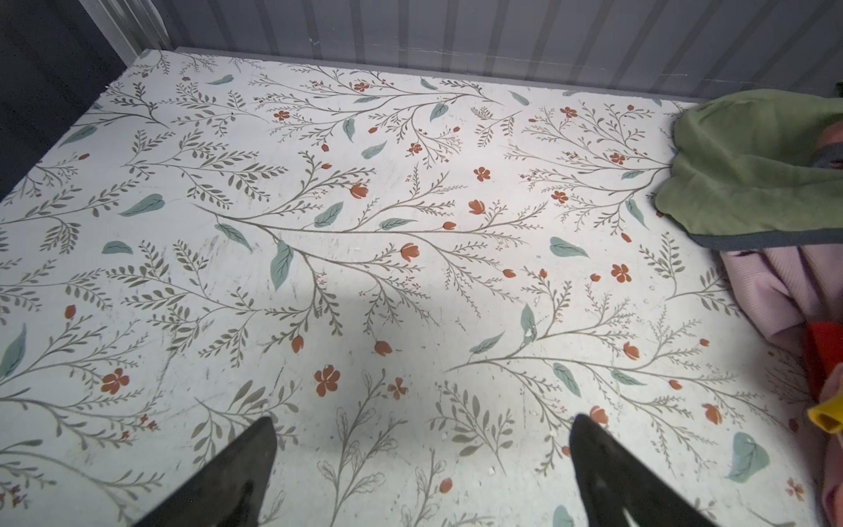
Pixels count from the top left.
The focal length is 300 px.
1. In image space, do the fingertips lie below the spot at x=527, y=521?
No.
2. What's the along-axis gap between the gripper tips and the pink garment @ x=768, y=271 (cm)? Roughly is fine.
In the pointing direction, the distance still to close between the jaws and the pink garment @ x=768, y=271 is 13 centimeters.
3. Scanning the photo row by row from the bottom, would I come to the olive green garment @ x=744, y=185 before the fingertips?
No.
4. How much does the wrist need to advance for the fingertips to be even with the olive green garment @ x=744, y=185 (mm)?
Depth-wise, along the approach, the olive green garment @ x=744, y=185 lies in front of the fingers by 183 millimeters.
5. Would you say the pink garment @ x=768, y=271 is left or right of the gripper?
Relative to the end effector, the pink garment @ x=768, y=271 falls on the right.
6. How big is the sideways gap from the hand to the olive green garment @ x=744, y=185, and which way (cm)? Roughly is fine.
Seen from the wrist camera, the olive green garment @ x=744, y=185 is offset from the fingertips by 27 centimeters right.
